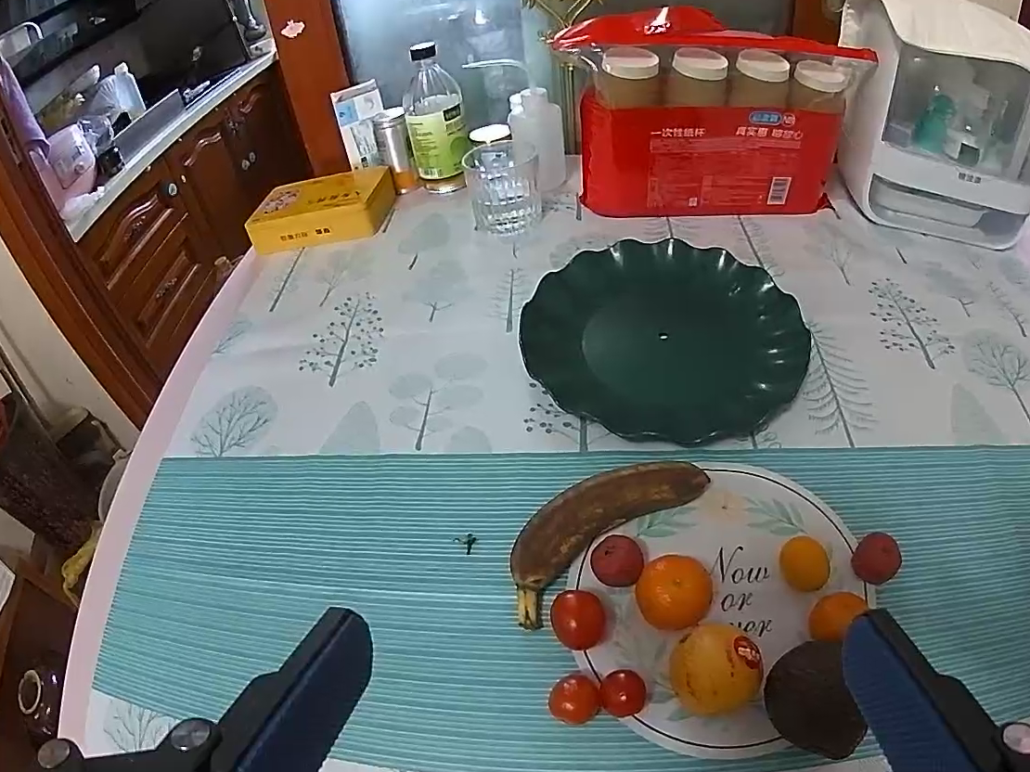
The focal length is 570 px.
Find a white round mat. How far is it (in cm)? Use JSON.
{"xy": [829, 517], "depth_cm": 38.1}
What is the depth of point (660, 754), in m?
0.294
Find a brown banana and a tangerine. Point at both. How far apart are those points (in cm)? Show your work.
Brown banana: pixel (597, 526), depth ≈ 35.7 cm
Tangerine: pixel (673, 591), depth ≈ 31.8 cm
Offset across the image ≈ 5.5 cm
Depth offset = 35.7 - 31.8 = 3.9 cm
Distance = sqrt(offset across the image^2 + depth offset^2) = sqrt(5.5^2 + 3.9^2) = 6.7 cm
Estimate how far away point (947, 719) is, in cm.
6.9
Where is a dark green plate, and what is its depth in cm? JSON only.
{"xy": [666, 340], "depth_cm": 47.4}
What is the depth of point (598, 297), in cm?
50.5
